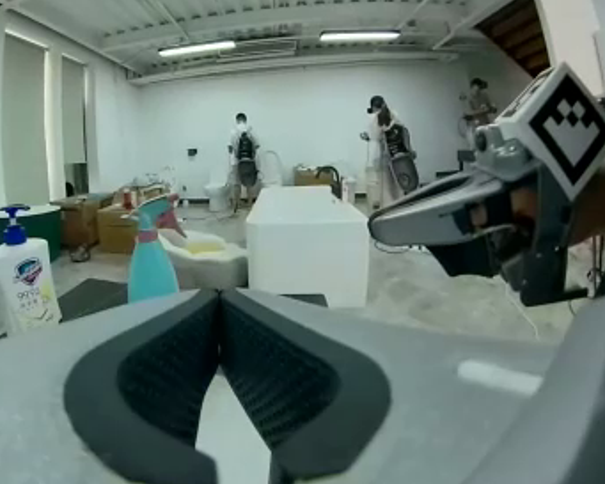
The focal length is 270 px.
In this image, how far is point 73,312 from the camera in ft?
1.171

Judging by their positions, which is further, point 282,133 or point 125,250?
point 282,133

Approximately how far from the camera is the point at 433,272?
7.602ft

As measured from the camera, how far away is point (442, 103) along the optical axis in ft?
15.817

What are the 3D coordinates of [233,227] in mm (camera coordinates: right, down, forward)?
(-880, -164, 3440)

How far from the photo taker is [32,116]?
183.0 cm

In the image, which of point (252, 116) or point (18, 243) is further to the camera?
point (252, 116)

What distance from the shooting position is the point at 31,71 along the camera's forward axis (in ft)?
5.255

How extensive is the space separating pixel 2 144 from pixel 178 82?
3305mm

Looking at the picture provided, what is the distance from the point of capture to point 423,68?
178.60 inches

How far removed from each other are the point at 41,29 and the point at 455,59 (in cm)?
712.1

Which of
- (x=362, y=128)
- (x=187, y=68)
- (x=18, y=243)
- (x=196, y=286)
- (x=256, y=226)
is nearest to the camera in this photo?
(x=18, y=243)

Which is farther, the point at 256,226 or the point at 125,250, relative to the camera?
the point at 125,250

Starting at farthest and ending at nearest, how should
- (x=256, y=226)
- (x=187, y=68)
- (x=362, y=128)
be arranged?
(x=362, y=128) > (x=187, y=68) > (x=256, y=226)

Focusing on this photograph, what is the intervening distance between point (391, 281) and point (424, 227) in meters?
2.098

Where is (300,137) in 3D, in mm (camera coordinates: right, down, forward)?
(30, -1830, 4593)

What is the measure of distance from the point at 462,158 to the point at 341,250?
10.076ft

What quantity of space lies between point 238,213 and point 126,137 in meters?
2.521

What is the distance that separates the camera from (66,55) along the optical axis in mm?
2041

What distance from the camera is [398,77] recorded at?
4.515 meters

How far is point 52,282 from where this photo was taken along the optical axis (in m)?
0.302

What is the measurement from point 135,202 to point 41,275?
2.611 meters

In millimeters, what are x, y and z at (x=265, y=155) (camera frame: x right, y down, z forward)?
(-597, -1471, 4423)
